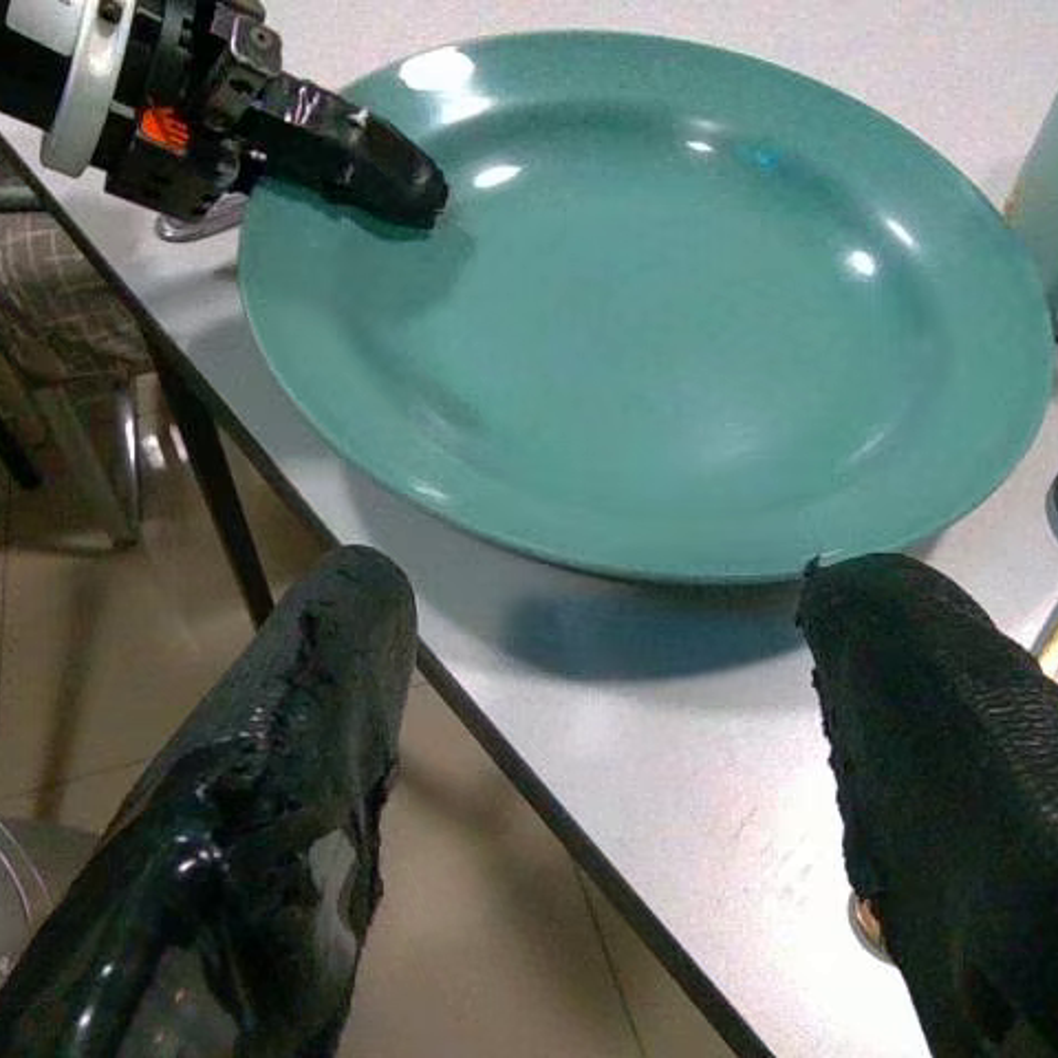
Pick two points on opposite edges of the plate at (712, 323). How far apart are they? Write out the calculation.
Actual size: about 22.5 cm
Edges: (247, 216), (1048, 401)
Size in pixels = sqrt((1048 - 247)^2 + (401 - 216)^2) = 822 px
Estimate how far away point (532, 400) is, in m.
0.256
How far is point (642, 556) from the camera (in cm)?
20.4
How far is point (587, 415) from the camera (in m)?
0.254
